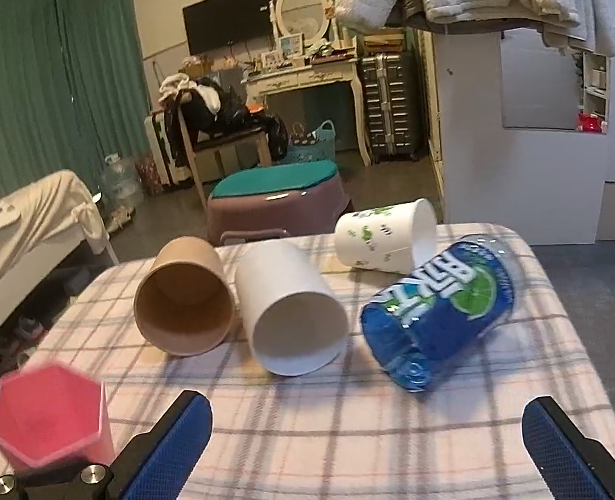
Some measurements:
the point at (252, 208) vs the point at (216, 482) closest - the point at (216, 482)
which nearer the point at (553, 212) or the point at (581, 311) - the point at (581, 311)
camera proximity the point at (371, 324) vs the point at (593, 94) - the point at (371, 324)
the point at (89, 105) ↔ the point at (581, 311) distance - 415cm
